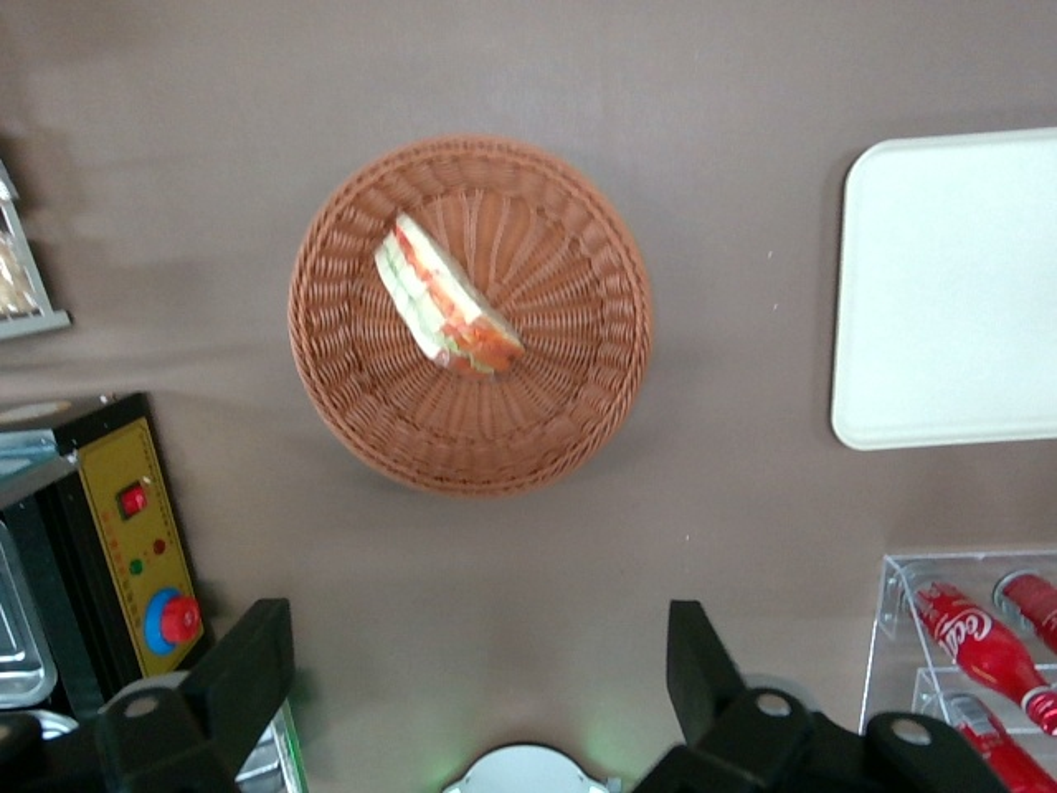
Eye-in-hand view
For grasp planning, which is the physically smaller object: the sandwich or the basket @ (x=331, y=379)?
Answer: The sandwich
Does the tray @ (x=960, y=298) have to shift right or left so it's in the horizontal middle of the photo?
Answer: Left
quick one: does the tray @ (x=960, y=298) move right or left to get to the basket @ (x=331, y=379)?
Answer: Left
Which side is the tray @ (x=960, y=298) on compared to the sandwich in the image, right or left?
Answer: Right
